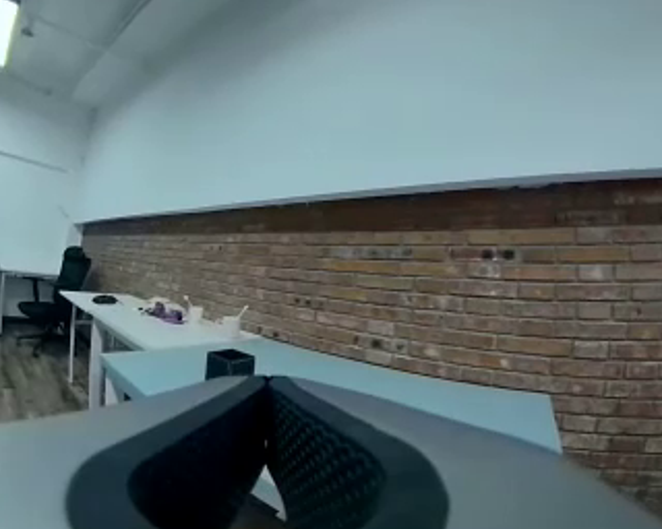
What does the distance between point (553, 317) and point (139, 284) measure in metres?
2.512

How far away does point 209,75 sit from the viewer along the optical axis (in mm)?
1691

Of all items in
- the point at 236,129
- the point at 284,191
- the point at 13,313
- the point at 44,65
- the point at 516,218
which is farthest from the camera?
the point at 13,313

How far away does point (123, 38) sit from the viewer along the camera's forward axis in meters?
1.858

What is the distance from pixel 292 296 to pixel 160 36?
95.26 inches

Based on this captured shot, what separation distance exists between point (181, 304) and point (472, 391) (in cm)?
165.5

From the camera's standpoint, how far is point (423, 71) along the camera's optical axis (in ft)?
3.300

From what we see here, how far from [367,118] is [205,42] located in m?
1.583

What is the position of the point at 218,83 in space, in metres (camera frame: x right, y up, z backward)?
(-0.663, 1.114, -1.632)

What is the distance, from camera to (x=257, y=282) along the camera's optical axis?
150.7 centimetres

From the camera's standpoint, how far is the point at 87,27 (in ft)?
5.565

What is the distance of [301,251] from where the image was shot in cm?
138.9

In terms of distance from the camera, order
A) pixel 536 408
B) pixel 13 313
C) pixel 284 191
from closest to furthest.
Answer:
pixel 536 408, pixel 284 191, pixel 13 313

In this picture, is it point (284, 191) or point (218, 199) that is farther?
point (218, 199)

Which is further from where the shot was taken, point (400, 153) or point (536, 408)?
point (400, 153)

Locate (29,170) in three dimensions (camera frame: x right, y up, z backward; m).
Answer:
(-3.452, 1.032, -2.477)

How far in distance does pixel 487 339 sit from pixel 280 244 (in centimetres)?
93.8

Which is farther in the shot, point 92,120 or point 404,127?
point 92,120

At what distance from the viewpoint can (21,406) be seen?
50.45 inches

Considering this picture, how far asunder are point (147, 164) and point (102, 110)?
202.1 cm

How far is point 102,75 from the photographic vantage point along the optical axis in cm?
230.8

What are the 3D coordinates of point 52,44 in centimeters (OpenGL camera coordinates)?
(-253.7, 205.6, -175.5)

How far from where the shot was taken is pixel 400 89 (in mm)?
1053
